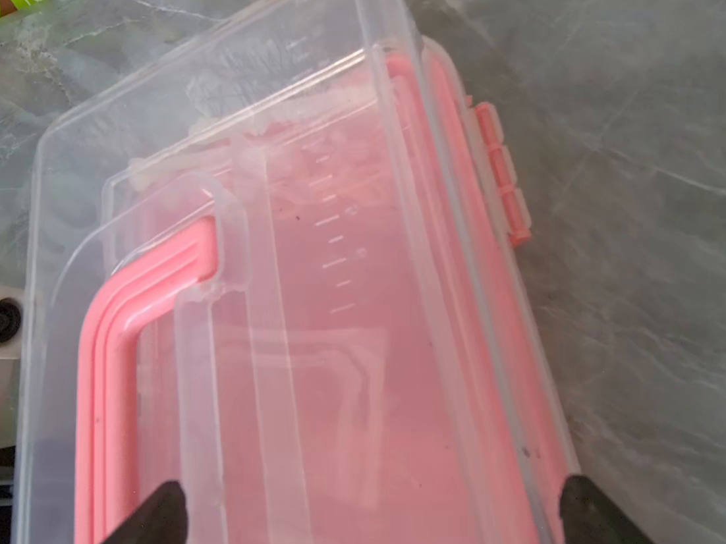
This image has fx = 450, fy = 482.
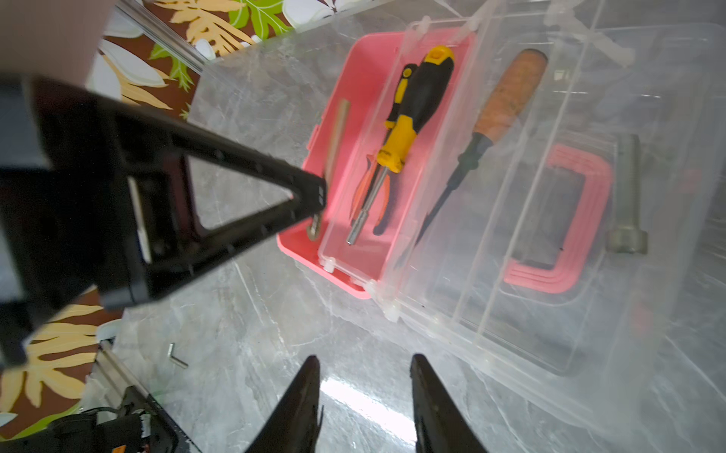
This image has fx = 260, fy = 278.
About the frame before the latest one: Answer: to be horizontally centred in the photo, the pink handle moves right.
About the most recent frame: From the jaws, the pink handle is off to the right as seen in the photo.
